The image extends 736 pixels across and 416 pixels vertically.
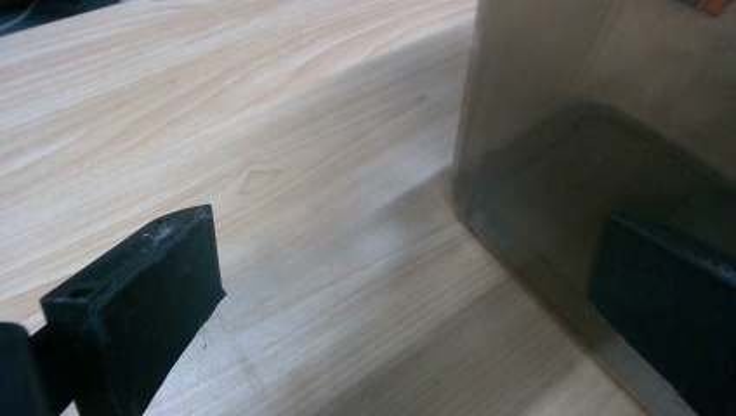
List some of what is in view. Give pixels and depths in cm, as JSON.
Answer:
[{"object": "smoky box wall", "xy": [592, 104], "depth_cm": 8.5}]

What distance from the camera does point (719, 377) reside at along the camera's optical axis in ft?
0.200

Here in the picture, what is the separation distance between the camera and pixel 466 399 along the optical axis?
13.1cm

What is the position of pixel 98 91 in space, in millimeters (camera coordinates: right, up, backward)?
(-154, 67, -213)

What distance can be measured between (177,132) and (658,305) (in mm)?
208

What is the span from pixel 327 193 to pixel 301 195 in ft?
0.040

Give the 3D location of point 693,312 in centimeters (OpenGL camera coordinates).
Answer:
(5.5, -1.8, -6.4)

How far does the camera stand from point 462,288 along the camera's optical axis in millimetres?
153

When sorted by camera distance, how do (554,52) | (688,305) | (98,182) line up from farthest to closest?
(98,182)
(554,52)
(688,305)

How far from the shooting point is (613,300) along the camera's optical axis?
7.8cm

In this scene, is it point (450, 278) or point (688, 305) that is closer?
point (688, 305)

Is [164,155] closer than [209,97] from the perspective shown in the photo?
Yes

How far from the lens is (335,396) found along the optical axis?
5.16 inches

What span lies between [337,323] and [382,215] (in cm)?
5.2

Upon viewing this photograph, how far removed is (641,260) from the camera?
0.235ft

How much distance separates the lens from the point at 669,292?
0.221 ft

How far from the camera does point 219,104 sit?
0.684ft

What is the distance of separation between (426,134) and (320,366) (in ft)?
0.408
